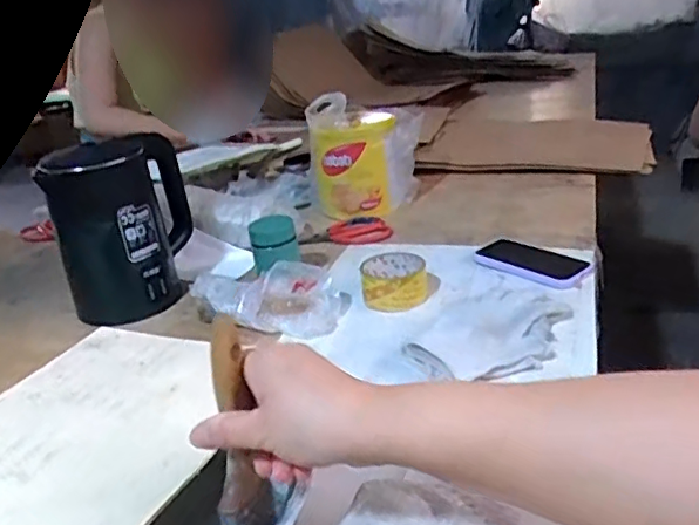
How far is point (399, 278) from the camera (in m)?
0.844
